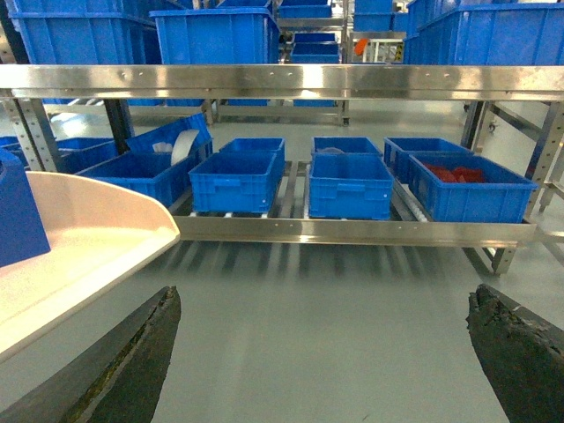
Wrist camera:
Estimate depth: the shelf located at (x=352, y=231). ~135.9 cm
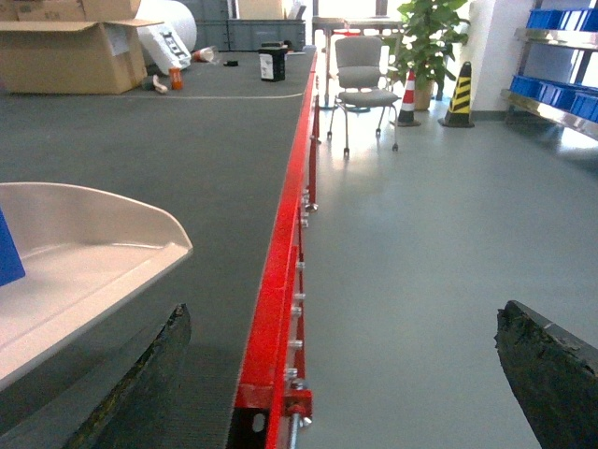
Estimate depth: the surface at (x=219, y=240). ~54.0 cm
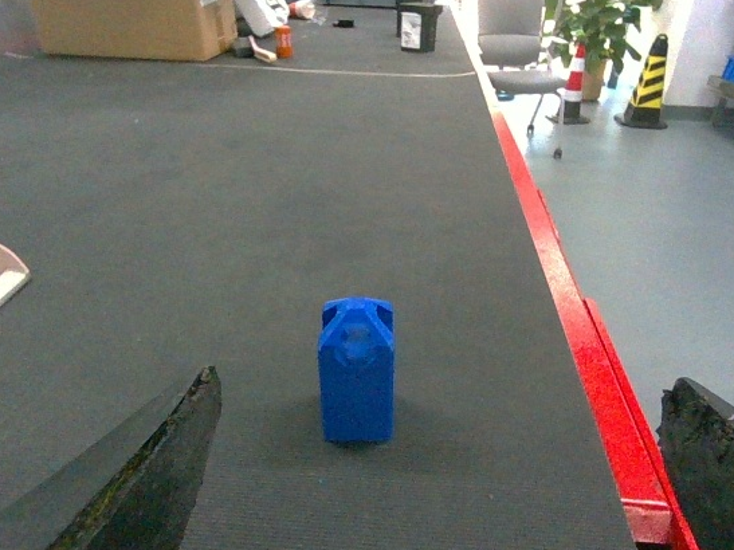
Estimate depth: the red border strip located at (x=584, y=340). ~44.5 cm
